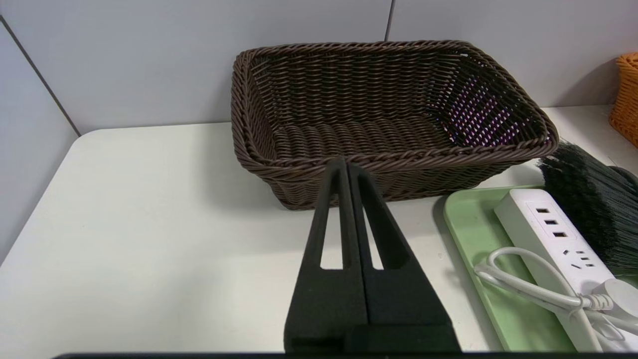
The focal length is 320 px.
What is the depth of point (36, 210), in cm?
33.9
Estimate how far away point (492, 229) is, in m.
0.335
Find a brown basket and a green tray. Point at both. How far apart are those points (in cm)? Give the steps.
Brown basket: pixel (412, 107), depth ≈ 44.5 cm
Green tray: pixel (528, 327), depth ≈ 26.8 cm
Difference across the image ≈ 23.0 cm
Depth difference = 44.5 - 26.8 = 17.7 cm
Straight-line distance = √(difference across the image² + depth difference²) = √(23.0² + 17.7²) = 29.0 cm
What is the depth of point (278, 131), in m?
0.415
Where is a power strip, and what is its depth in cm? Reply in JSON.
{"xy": [541, 231], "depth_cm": 29.5}
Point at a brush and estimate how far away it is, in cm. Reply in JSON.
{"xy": [592, 187], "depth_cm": 30.4}
